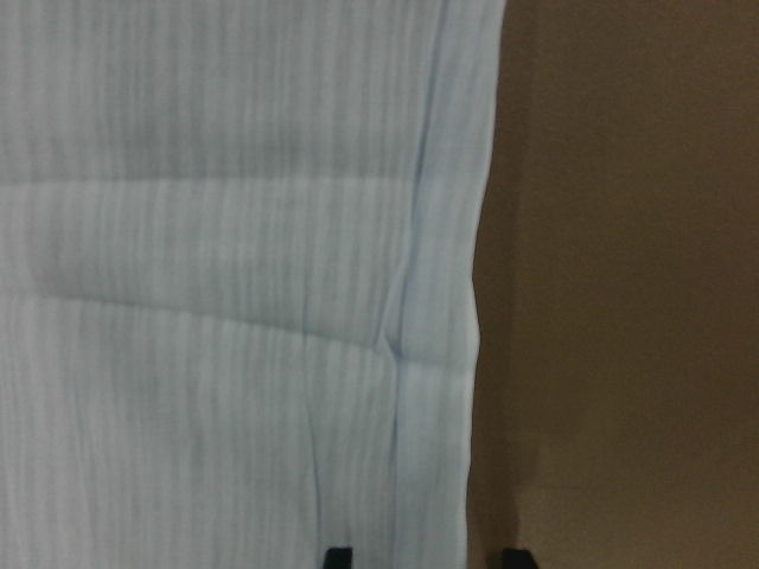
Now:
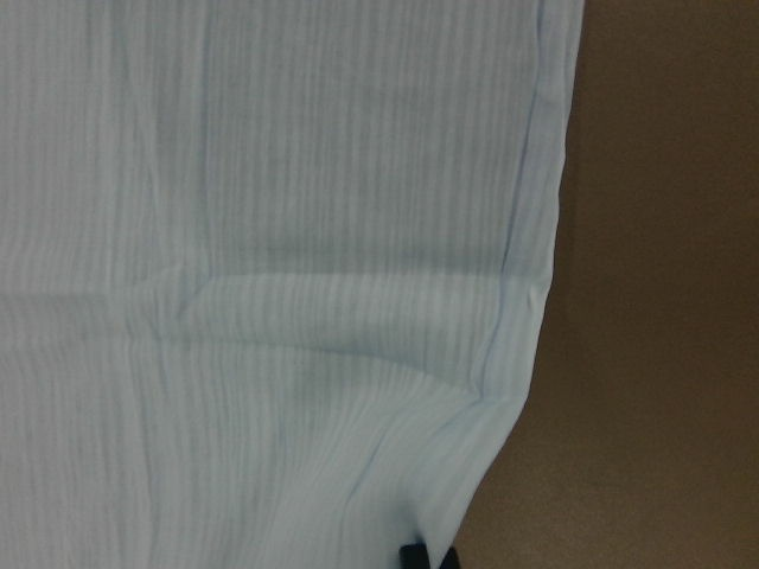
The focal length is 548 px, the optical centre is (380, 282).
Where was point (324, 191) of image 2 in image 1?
[133, 44]
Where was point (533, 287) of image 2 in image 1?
[464, 195]
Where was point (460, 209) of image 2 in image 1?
[352, 73]
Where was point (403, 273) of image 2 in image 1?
[268, 177]
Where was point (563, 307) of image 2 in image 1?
[510, 225]
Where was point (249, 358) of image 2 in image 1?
[32, 317]
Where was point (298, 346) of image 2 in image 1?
[108, 296]
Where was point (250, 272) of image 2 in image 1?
[23, 179]
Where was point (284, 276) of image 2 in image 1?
[78, 186]
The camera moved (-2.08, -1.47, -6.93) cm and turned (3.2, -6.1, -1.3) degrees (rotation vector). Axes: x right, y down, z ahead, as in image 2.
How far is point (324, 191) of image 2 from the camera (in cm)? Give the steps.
Same point in image 1: (133, 44)
Lens distortion: small
Corrected for the turn = (133, 44) rotated by (-3.2, 6.1, 1.3) degrees = (209, 84)
Shift in x = 209 - 324 = -115 px
Pixels from centre = 209 - 380 = -171 px
Depth = (focal length × move right - pixels from centre × move ahead) / shift = (548 × (-2.08) - (-171) × (-6.93)) / (-115) = (-1139.84 - 1185.03) / (-115) = -2324.87 / (-115) = 20.2 cm
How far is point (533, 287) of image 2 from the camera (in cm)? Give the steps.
Same point in image 1: (464, 195)
Lens distortion: small
Corrected for the turn = (464, 195) rotated by (-3.2, 6.1, 1.3) degrees = (526, 227)
Shift in y = 227 - 287 = -60 px
Pixels from centre = 227 - 282 = -55 px
Depth = (focal length × move down - pixels from centre × move ahead) / shift = (548 × (-1.47) - (-55) × (-6.93)) / (-60) = (-805.56 - 381.15) / (-60) = -1186.71 / (-60) = 19.8 cm
